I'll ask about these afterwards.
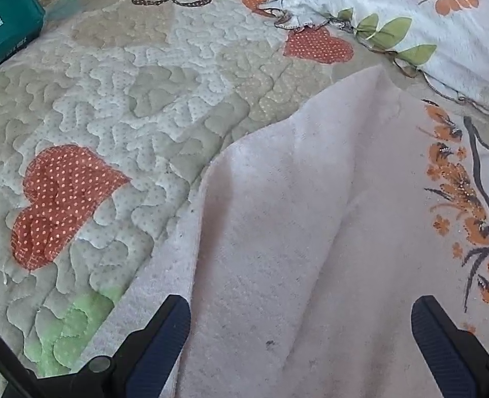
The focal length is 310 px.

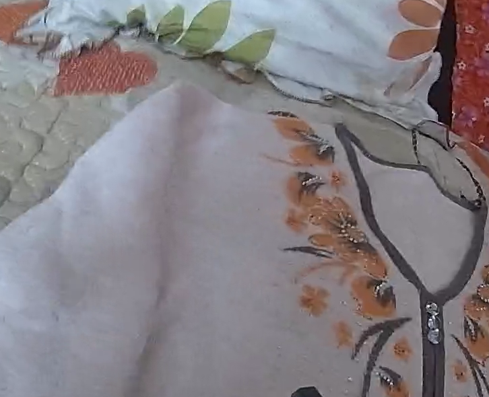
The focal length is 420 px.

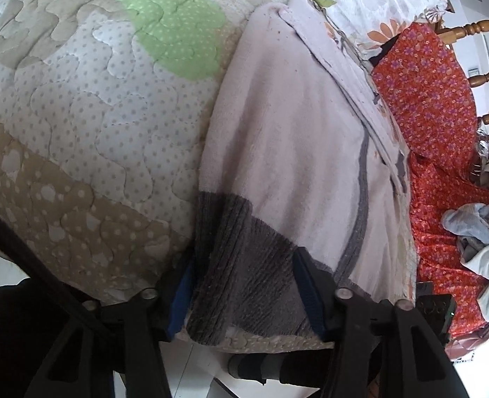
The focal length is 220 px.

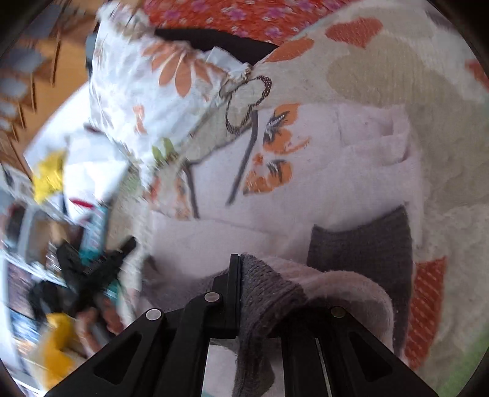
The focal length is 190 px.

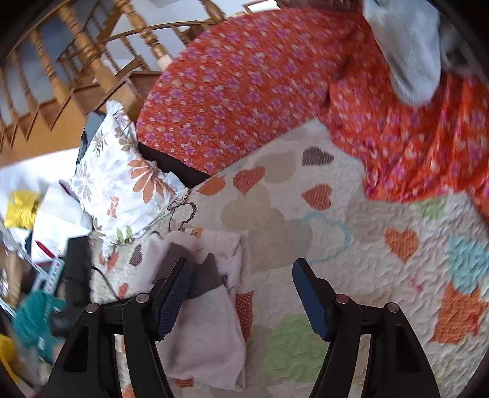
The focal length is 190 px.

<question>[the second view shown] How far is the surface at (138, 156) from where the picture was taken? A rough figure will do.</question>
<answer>about 20 cm</answer>
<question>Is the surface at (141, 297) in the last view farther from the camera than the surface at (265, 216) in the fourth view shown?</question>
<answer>no</answer>
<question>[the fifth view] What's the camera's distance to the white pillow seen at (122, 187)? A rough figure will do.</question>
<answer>about 48 cm</answer>
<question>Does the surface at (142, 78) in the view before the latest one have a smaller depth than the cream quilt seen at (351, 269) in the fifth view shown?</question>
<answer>no</answer>
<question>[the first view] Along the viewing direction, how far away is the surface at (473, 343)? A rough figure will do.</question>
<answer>about 6 cm</answer>
